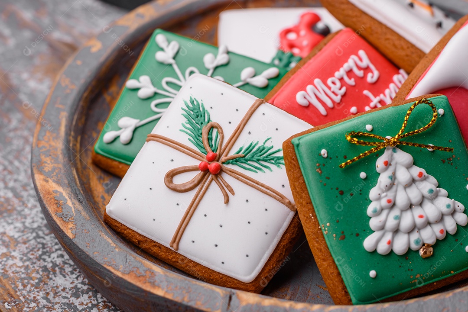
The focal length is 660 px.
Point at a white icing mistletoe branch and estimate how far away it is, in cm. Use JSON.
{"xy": [181, 80], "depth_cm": 27.8}
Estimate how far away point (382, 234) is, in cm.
22.4
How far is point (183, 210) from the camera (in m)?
0.237
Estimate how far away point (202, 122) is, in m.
0.245
